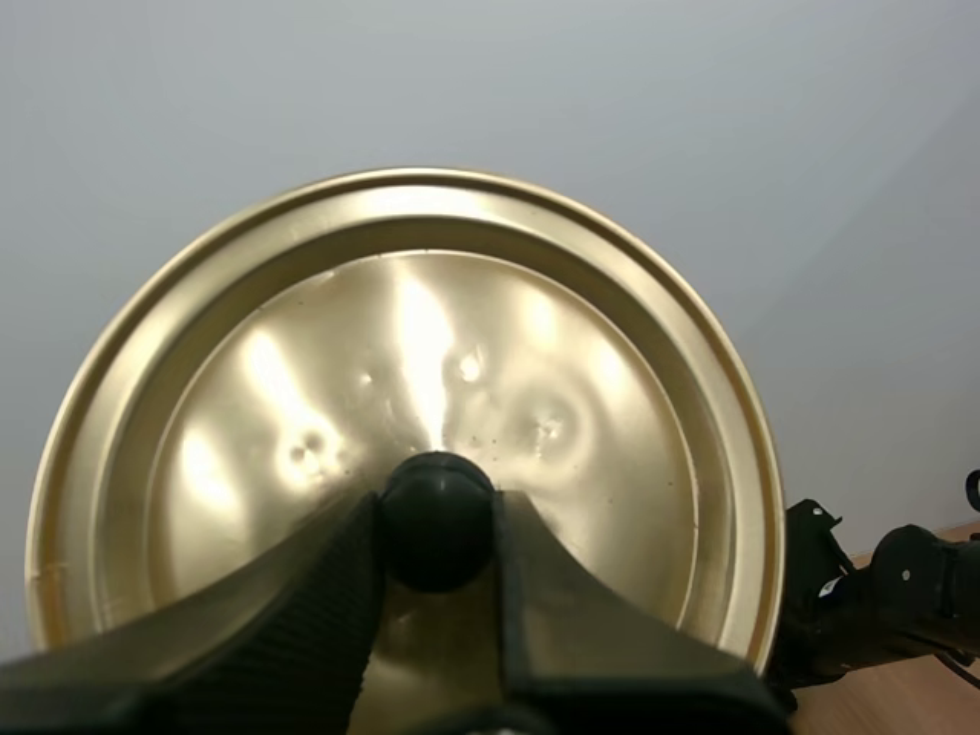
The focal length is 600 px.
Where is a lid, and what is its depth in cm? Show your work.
Position in the image: (372, 320)
Opposite edges: (64, 402), (766, 425)
Apparent size = √((766 − 64)² + (425 − 402)²) = 702 px
Real size ≈ 16.4 cm
Distance = focal length × real size / apparent size = 600 × 16.4 / 702 = 14.0 cm
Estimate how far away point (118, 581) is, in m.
0.13
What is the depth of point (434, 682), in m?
0.13
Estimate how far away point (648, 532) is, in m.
0.15
